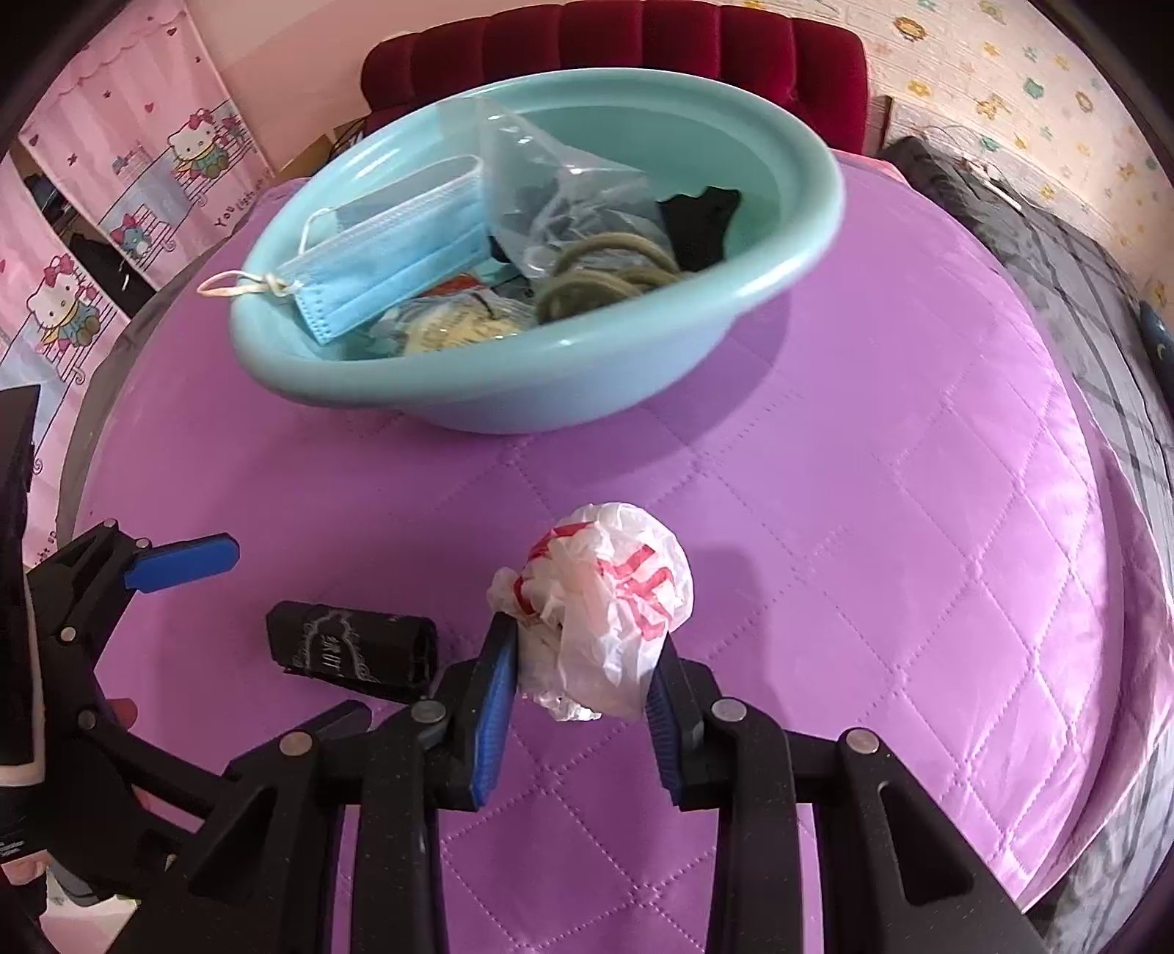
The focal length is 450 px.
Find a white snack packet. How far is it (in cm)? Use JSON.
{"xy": [601, 591], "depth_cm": 9.6}
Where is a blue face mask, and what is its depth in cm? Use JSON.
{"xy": [405, 236], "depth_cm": 14.8}
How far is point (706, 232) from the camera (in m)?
0.17
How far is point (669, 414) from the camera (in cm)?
18.9
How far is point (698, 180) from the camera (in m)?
0.20
